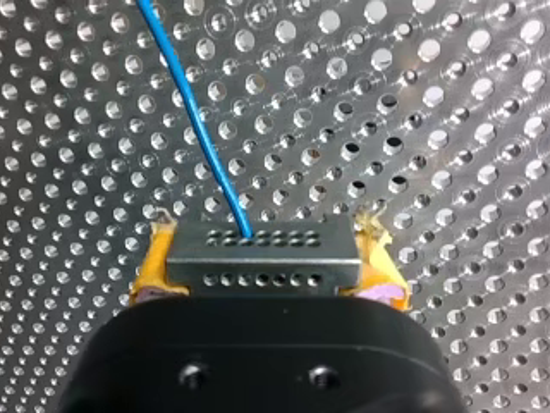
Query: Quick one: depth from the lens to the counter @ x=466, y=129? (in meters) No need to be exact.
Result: 0.26 meters from the camera.
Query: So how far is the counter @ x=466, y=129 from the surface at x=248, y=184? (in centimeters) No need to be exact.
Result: The distance is about 12 centimeters.
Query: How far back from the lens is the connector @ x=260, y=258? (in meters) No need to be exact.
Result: Looks like 0.11 meters.
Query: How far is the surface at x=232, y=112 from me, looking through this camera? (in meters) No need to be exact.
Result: The surface at x=232, y=112 sits about 0.29 meters away.
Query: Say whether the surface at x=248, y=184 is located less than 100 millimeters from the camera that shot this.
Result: no
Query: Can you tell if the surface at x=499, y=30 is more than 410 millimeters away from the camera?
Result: no
